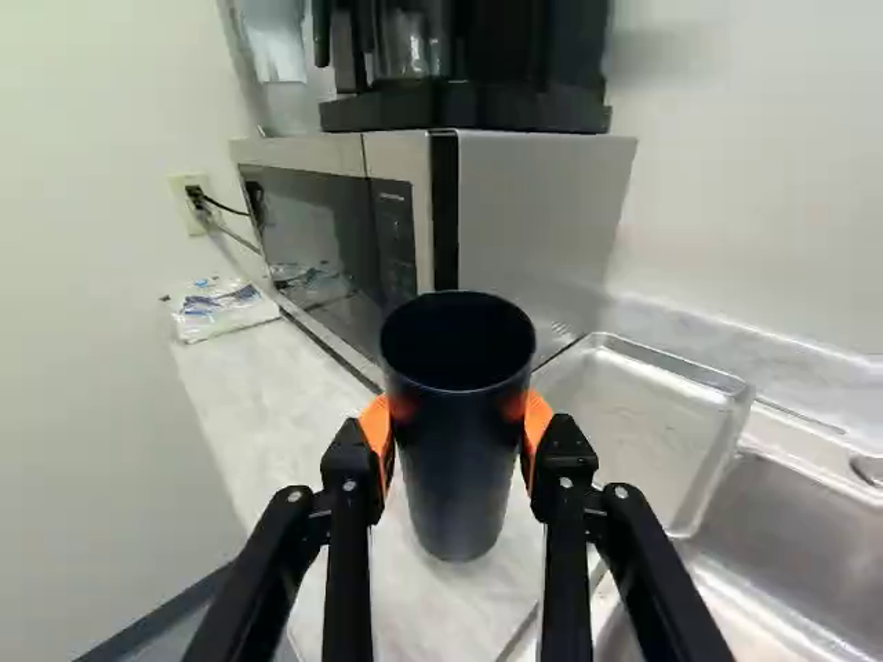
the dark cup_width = 60 mm.
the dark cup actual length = 173 mm.
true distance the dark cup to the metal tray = 393 mm.
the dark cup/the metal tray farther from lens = The metal tray.
